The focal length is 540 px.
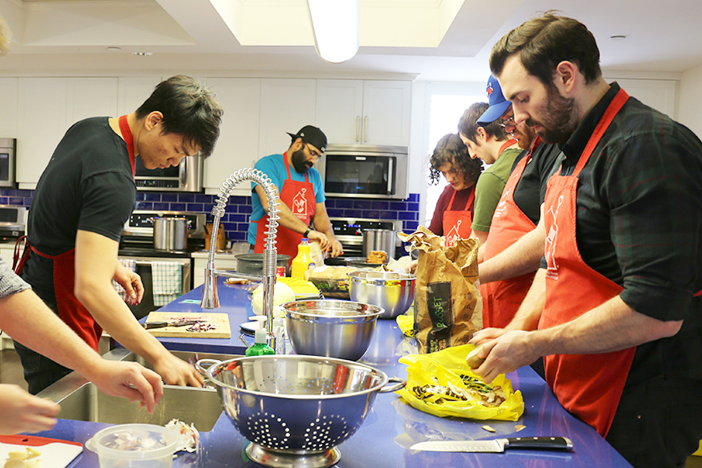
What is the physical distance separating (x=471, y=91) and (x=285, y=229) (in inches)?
98.0

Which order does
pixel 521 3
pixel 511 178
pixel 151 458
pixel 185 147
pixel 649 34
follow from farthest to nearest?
pixel 649 34 > pixel 521 3 > pixel 511 178 > pixel 185 147 > pixel 151 458

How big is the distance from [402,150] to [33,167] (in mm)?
3493

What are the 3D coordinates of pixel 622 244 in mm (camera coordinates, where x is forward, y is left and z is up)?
(1101, -548, -22)

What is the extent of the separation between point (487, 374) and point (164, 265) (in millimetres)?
3770

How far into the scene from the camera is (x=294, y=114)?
4.91 metres

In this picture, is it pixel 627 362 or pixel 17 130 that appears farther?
pixel 17 130

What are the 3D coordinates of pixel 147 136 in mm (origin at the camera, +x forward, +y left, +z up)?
(1672, 624, 299)

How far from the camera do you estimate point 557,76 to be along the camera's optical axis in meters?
1.31

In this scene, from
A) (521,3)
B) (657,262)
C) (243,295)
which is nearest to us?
(657,262)

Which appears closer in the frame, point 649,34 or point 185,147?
point 185,147

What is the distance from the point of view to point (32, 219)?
1.68m

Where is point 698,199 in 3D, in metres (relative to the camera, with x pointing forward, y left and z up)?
(1.06, -0.68, 0.07)

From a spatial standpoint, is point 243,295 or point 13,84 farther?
point 13,84

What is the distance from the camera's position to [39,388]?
5.57 feet

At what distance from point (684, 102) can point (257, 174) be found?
466cm

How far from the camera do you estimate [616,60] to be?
4383mm

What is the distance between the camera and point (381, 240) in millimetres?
4652

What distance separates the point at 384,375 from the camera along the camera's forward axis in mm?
950

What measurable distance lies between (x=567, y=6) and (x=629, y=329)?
9.33 ft

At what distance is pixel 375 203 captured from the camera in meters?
5.24

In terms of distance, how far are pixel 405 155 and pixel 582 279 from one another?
363 centimetres

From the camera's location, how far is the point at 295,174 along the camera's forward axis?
397cm
